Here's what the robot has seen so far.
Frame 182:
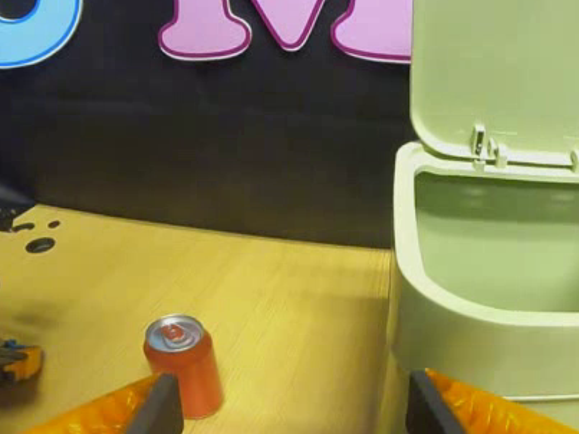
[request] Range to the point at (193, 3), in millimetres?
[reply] Approximately 474 mm
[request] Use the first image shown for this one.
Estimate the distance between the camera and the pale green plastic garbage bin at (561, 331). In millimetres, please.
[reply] Approximately 131 mm
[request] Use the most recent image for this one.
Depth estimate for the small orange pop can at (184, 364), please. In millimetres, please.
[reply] Approximately 366 mm
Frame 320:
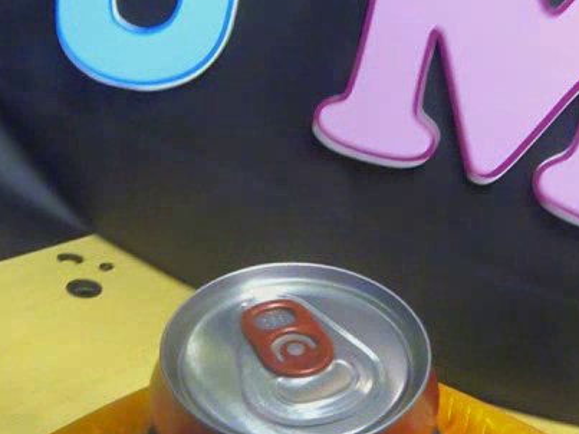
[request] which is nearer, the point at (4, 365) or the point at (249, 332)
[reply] The point at (249, 332)
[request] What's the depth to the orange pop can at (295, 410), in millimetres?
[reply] Approximately 83 mm
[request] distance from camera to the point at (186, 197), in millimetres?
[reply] Approximately 574 mm
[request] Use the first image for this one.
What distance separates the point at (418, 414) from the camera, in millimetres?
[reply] Approximately 127 mm
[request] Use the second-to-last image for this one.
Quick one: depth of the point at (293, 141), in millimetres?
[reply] Approximately 576 mm
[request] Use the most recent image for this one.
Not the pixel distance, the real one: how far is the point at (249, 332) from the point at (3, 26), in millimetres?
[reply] Approximately 717 mm
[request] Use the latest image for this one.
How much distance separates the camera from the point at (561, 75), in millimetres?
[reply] Approximately 313 mm
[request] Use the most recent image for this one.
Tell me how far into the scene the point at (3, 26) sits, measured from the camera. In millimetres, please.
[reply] Approximately 550 mm
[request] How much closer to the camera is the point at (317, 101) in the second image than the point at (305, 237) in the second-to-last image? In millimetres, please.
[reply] 269 mm
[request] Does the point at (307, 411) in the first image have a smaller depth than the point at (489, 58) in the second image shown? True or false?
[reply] False
